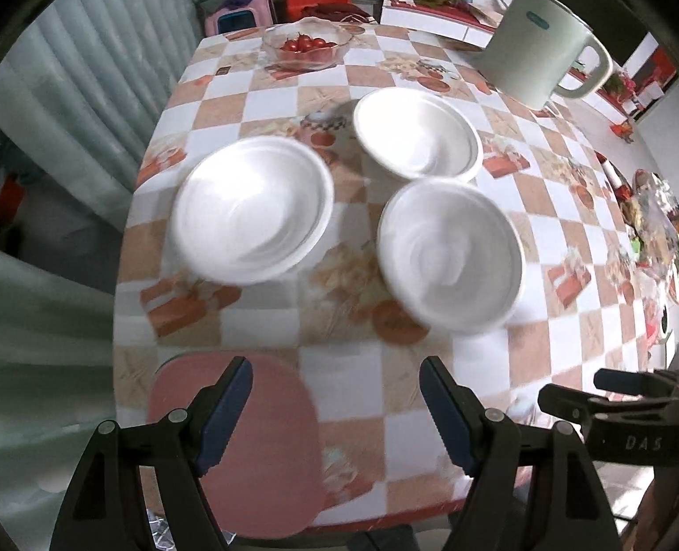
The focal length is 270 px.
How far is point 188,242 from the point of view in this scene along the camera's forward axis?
17.4cm

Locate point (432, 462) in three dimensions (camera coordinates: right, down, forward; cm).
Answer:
(7.9, 15.5, 17.7)

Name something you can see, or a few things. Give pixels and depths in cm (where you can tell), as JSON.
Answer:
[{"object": "white kettle", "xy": [541, 46]}, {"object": "pink square plate", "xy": [258, 435], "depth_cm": 16.0}, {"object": "curtain", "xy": [55, 166]}]

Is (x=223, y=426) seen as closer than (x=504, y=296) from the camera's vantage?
Yes

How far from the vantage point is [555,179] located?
0.265 m

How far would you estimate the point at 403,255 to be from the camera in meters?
0.208

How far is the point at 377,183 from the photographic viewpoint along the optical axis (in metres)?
0.237

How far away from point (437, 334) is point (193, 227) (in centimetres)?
21.0

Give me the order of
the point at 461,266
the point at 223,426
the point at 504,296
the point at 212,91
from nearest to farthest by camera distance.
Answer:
the point at 223,426, the point at 504,296, the point at 461,266, the point at 212,91

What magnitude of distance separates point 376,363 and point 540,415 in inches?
7.36

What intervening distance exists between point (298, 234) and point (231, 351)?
103 mm

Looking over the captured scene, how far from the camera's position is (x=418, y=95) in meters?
0.225

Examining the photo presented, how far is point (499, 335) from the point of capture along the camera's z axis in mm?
208

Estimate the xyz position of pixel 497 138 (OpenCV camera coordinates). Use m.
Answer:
(0.200, -0.176, 0.271)

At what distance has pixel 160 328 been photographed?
0.189 m

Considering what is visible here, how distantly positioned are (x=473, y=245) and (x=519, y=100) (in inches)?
12.94

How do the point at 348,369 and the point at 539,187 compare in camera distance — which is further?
the point at 539,187

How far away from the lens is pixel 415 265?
0.716ft
